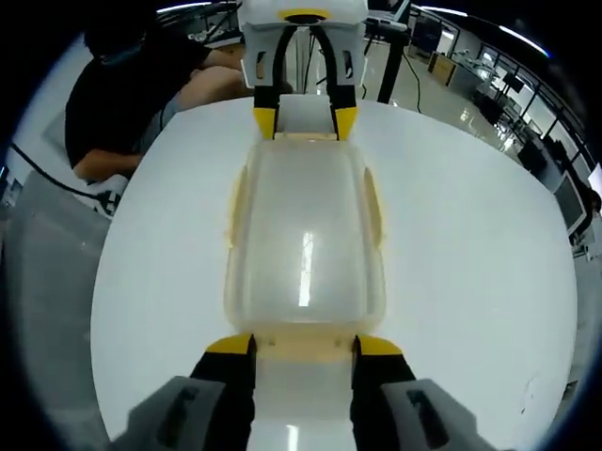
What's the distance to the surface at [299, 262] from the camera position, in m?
0.128 metres

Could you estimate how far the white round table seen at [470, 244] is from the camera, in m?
0.148 metres

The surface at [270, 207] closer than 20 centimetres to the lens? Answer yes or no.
yes

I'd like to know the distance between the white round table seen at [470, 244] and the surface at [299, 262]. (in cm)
17.7 centimetres

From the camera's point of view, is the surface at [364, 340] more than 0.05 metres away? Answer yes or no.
yes

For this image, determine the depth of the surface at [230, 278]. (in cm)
13.1 centimetres

